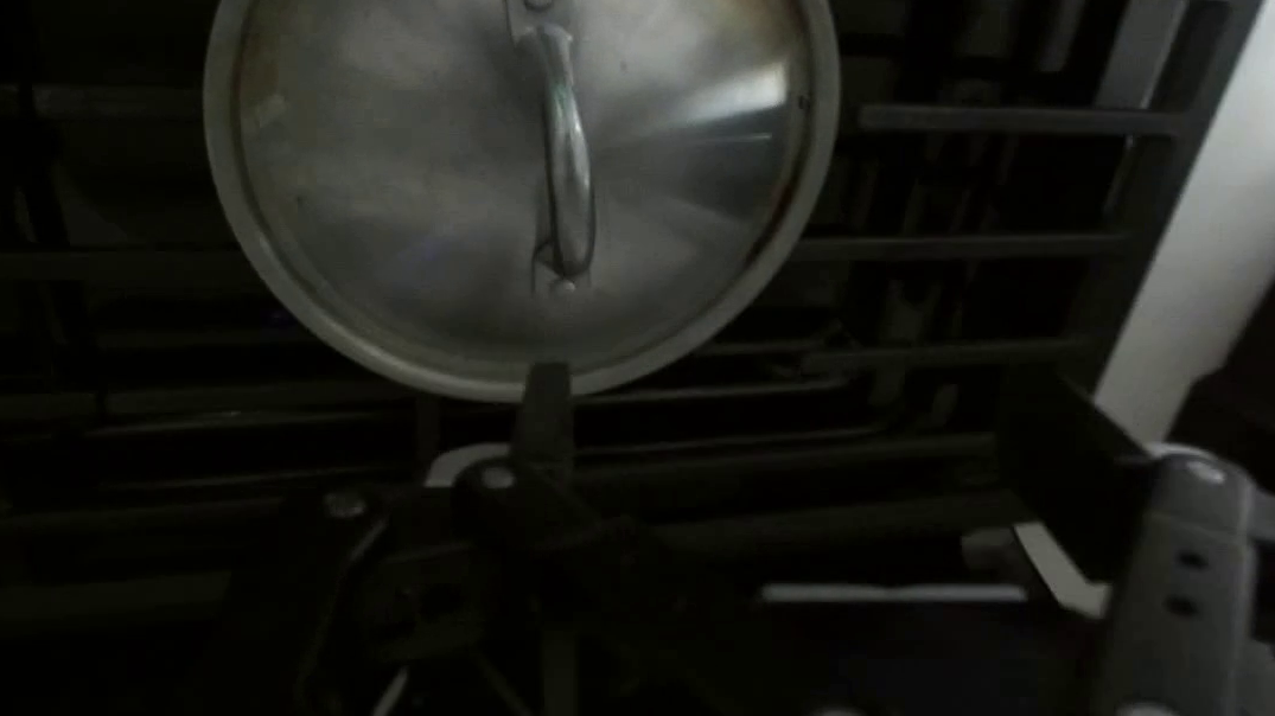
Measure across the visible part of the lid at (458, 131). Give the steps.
True span ≈ 18.9 cm
Edges: (206, 131), (834, 131)
Span in the image = 834 - 206 = 628 px
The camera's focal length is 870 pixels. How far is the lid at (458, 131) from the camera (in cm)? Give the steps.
Distance from the camera = focal length × true span / span in the image = 870 × 18.9 / 628 = 26.2 cm
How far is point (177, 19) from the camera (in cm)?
24.3
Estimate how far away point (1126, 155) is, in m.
0.338
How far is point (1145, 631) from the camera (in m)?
0.080
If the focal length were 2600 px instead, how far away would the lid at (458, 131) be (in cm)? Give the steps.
Distance from the camera = focal length × true span / span in the image = 2600 × 18.9 / 628 = 78.2 cm
